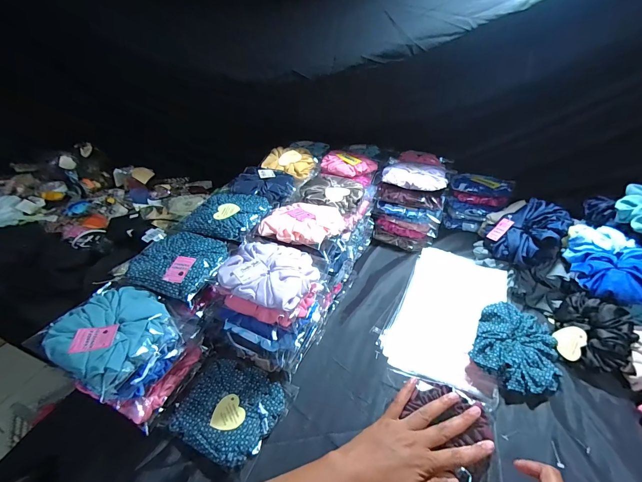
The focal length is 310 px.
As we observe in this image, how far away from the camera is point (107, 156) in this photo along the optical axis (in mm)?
1210

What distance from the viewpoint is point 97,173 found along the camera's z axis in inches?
45.86

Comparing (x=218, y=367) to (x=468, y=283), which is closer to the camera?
(x=218, y=367)

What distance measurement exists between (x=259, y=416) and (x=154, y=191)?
2.944 feet

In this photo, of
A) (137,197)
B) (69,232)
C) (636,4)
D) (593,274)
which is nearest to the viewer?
(593,274)

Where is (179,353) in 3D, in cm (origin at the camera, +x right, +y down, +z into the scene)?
(-18.8, 15.0, 41.0)

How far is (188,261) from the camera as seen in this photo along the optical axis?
44.4cm

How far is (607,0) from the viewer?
20.53 inches

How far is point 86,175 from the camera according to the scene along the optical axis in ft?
3.729

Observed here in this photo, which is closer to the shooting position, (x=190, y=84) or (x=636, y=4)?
(x=636, y=4)

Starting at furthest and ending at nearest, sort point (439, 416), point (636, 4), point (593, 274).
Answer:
point (636, 4), point (593, 274), point (439, 416)

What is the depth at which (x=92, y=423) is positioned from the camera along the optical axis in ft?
1.374

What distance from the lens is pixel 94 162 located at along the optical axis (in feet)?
3.815

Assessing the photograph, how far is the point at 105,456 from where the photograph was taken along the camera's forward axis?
0.389 metres

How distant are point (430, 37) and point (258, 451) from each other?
2.092 feet

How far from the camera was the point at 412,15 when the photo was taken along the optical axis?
0.493m

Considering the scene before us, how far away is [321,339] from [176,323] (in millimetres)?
222

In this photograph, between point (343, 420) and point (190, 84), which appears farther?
point (190, 84)

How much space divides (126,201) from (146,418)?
782 millimetres

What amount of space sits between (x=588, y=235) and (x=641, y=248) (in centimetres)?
6.3

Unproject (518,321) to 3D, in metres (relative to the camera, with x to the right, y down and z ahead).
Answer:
(0.301, 0.122, 0.471)

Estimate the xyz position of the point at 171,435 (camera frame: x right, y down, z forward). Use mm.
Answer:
(-196, 254, 404)

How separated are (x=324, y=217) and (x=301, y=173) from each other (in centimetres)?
21.8
